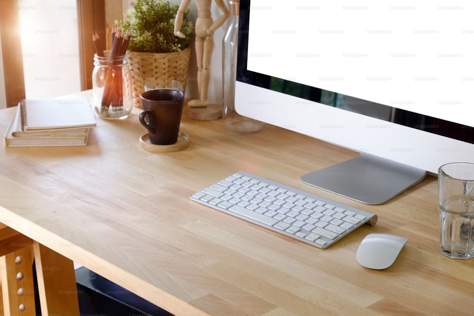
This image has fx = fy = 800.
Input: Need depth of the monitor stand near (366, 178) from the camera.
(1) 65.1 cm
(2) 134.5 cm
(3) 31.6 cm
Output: (2) 134.5 cm
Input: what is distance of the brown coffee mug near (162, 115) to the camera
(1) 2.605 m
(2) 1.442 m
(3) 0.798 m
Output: (2) 1.442 m
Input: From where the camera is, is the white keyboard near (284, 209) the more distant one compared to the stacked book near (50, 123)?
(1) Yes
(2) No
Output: (2) No
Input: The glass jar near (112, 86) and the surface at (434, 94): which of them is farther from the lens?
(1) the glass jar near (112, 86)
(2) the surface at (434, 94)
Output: (1) the glass jar near (112, 86)
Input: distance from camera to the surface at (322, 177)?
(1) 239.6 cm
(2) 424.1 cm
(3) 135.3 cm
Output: (3) 135.3 cm
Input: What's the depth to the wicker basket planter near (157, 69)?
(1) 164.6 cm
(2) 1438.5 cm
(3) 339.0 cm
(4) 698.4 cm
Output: (1) 164.6 cm
